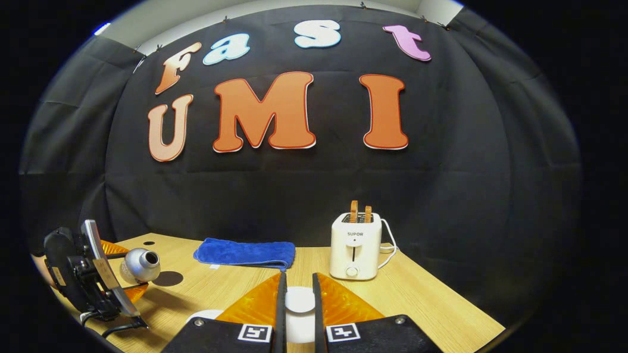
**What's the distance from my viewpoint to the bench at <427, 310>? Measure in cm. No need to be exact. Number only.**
22

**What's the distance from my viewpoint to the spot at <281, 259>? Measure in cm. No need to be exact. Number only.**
51

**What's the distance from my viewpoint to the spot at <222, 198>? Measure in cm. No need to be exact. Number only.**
62

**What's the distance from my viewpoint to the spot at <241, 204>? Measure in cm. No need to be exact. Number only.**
62

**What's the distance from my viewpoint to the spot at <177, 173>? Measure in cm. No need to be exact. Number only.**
62

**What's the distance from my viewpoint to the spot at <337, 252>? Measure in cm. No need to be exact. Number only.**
42

